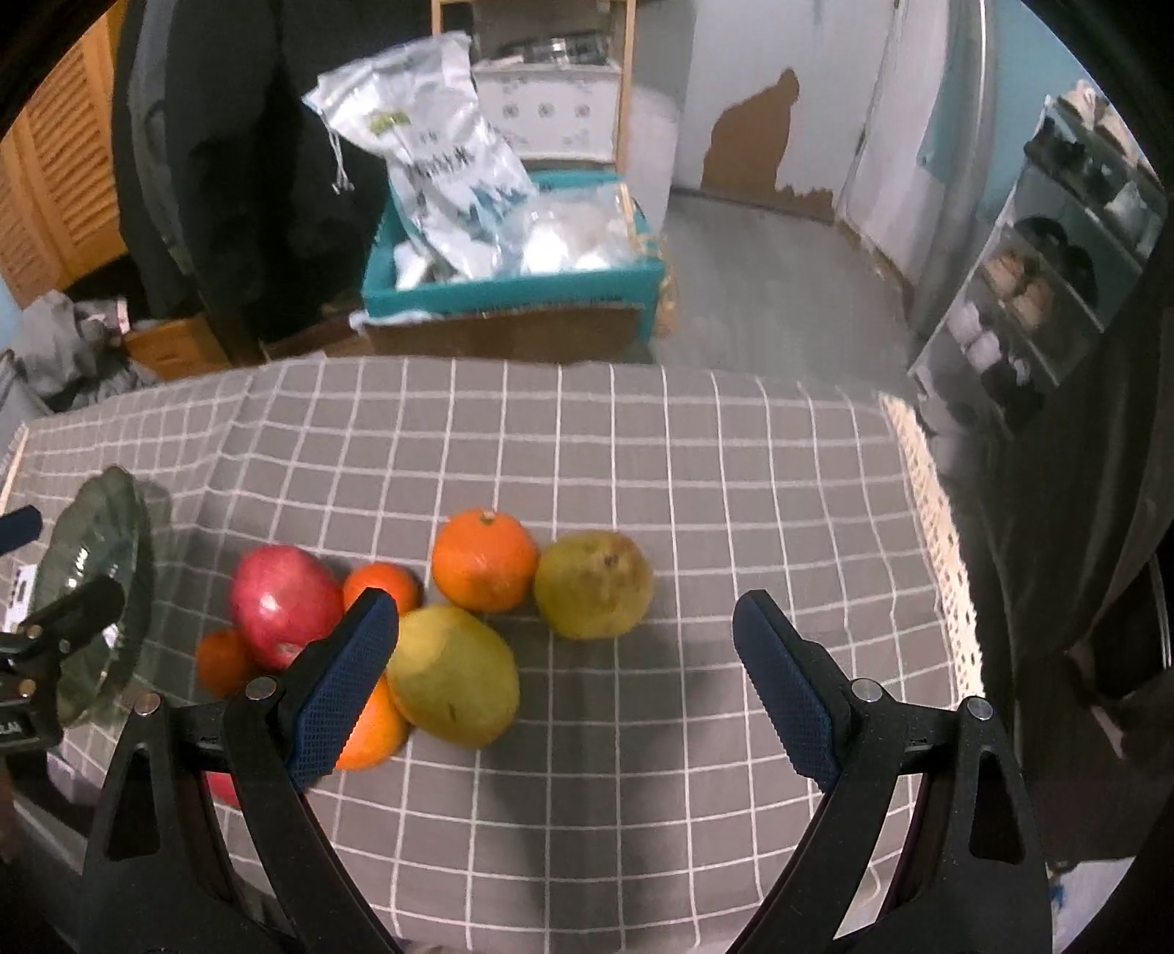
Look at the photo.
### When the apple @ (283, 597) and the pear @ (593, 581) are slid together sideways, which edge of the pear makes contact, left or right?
left

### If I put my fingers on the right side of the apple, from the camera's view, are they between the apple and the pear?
yes

